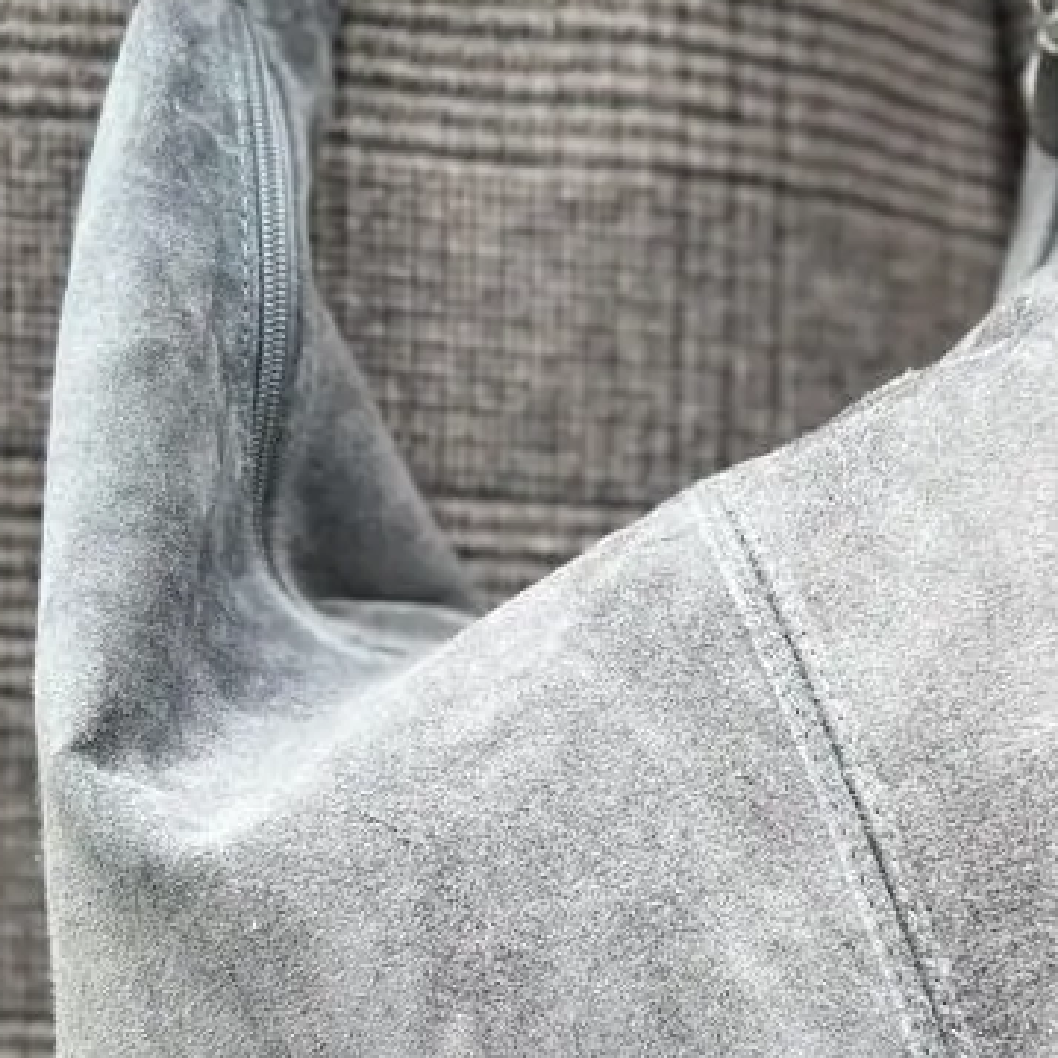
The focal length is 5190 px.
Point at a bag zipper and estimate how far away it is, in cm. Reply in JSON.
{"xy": [268, 263], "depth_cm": 111.0}
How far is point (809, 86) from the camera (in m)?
1.221
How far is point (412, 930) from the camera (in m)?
1.017
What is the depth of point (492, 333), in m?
1.201
